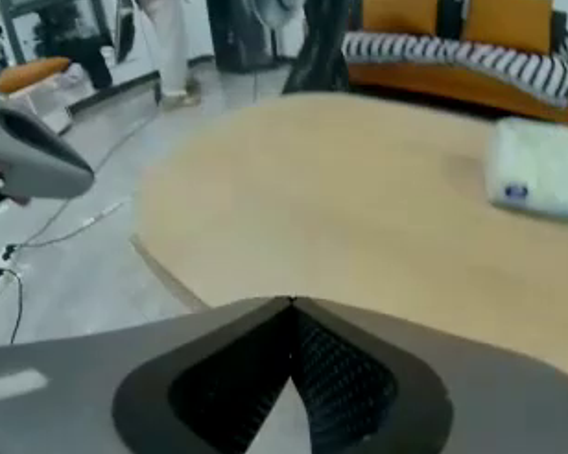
Question: I'd like the distance from the camera to the packet. In inches, please. A rough figure will do. Write numbers in words.
Answer: Nine inches

